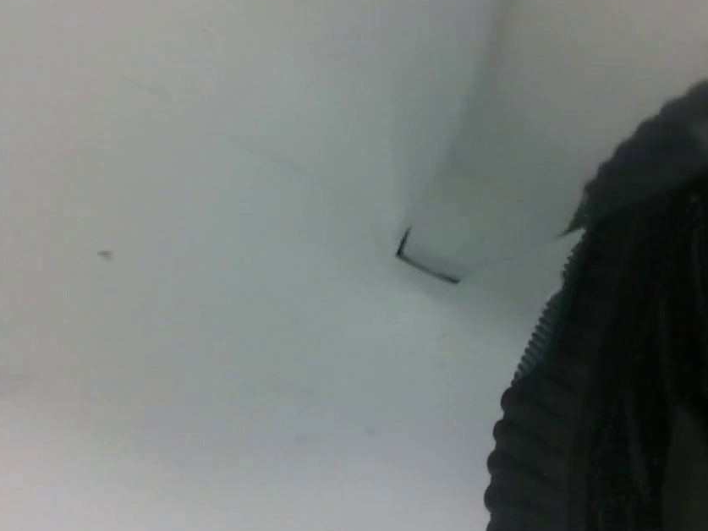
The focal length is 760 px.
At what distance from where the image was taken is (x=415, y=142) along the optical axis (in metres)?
0.257

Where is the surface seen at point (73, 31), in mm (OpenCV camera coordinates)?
(-90, -75, 259)

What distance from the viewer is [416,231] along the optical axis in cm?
25.5

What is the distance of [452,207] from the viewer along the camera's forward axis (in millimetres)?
255

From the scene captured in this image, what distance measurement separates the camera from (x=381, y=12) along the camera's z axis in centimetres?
26.0

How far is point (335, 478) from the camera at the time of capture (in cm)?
24.9

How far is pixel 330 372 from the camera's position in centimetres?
25.1

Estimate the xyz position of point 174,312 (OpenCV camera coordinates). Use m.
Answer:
(-0.057, 0.015, 0.253)

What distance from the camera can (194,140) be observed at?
0.842ft

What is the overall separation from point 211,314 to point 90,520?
73 millimetres

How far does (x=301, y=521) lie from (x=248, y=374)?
0.050 m

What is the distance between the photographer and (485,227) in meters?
0.254

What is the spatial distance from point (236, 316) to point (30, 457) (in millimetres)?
76

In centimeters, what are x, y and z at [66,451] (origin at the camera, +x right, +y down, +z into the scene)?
(-8.9, 5.8, 25.0)

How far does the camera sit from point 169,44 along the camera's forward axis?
0.259 metres

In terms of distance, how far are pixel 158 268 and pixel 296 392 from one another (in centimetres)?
6.0

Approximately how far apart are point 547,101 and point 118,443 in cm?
18.0
